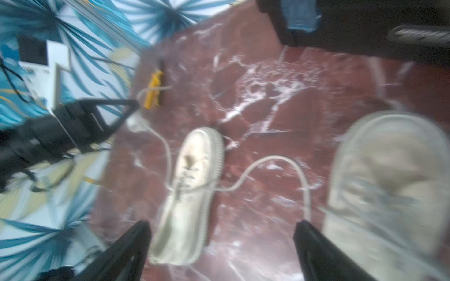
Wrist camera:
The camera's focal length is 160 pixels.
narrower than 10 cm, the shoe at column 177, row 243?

Yes

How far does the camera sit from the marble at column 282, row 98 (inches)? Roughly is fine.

That's 12 in.

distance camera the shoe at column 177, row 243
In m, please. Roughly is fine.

Looks like 0.27 m.

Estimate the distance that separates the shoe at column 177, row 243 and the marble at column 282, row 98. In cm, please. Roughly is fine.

approx 31 cm

